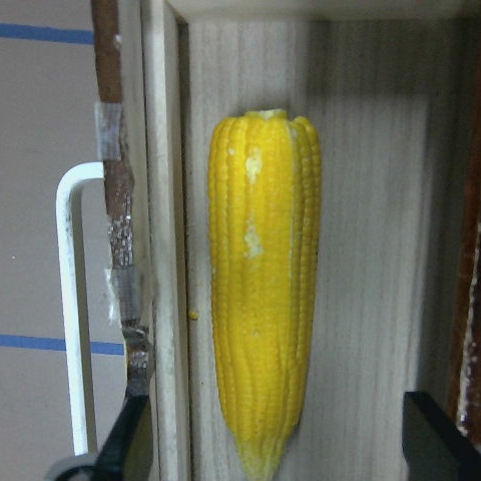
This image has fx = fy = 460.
Compute the distance from the fingertips to the corn at pixel (x=266, y=154).

97mm.

